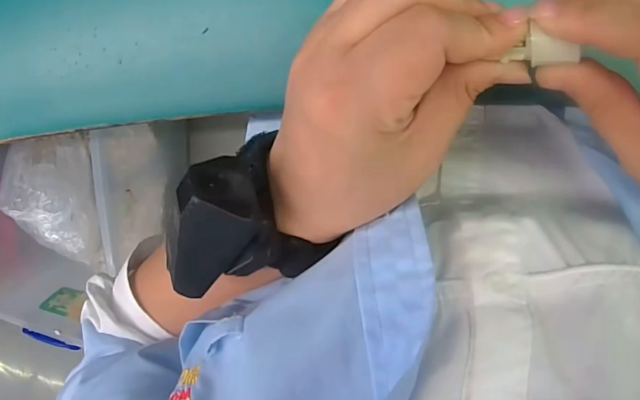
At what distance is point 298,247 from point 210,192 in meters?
0.059

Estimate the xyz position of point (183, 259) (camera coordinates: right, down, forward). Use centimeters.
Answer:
(-5.9, 2.6, 18.9)

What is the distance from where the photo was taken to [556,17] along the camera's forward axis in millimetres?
126

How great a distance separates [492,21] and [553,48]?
1.01 inches

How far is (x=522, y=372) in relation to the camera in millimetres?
152

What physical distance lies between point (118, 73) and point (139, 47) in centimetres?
2.4

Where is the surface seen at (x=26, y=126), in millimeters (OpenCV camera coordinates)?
(-234, -56, 302)

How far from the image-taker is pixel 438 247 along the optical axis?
18.3 cm

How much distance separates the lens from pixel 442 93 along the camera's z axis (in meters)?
0.157

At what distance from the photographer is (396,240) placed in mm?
178

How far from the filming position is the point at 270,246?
0.615 feet

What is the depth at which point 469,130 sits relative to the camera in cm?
28.8

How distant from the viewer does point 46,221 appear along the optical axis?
2.575 feet

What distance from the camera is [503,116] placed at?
0.289m

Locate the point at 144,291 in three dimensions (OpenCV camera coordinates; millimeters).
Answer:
(-110, 57, 265)
